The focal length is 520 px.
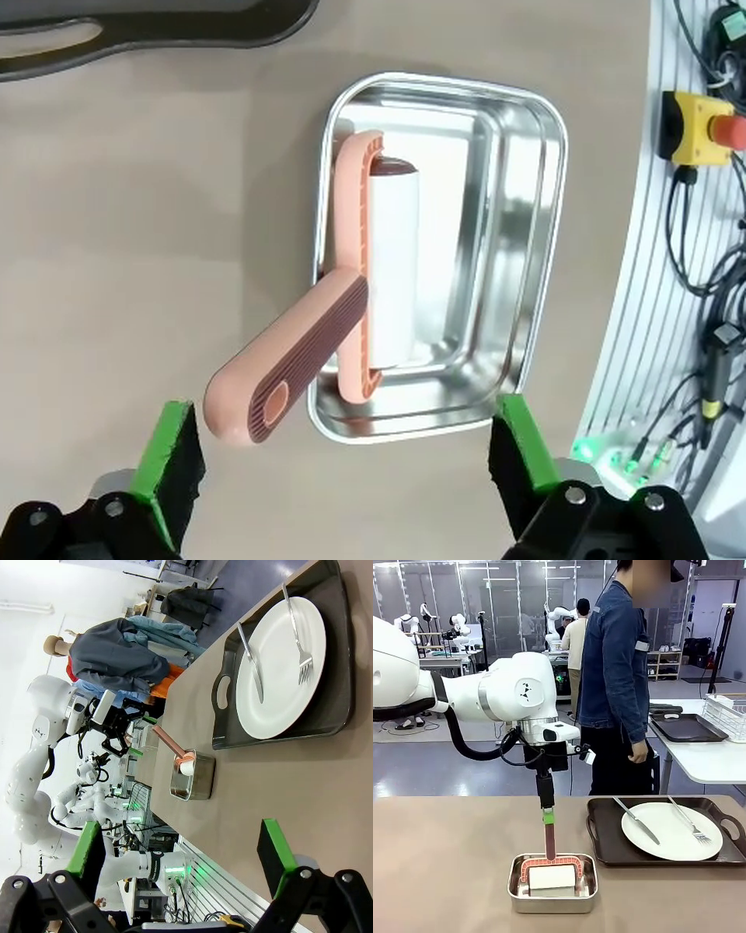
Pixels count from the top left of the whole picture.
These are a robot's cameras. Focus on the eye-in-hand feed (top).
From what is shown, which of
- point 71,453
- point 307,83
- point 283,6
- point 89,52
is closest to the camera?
point 89,52

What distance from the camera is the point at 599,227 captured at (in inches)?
13.61

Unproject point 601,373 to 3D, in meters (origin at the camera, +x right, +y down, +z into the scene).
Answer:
(0.286, 0.117, 0.607)

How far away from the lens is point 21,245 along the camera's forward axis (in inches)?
9.14

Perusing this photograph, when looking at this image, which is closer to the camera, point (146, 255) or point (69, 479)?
point (146, 255)

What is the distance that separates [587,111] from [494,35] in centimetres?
8.5

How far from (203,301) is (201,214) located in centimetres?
4.8

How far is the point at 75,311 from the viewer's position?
253 mm

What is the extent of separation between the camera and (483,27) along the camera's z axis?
0.898 ft

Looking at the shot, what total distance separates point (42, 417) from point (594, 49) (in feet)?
1.367

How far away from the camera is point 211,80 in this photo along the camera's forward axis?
239 mm

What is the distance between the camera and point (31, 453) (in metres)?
0.269

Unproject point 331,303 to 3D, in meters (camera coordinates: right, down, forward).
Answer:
(-0.016, 0.009, 0.200)

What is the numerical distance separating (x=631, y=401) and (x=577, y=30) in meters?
0.531

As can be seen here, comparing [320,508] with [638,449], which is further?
[638,449]

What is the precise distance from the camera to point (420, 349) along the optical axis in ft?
1.076

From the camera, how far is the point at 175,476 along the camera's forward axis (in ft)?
0.386

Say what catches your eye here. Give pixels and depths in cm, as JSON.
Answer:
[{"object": "propped-up roller handle", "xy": [288, 373], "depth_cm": 16.1}]
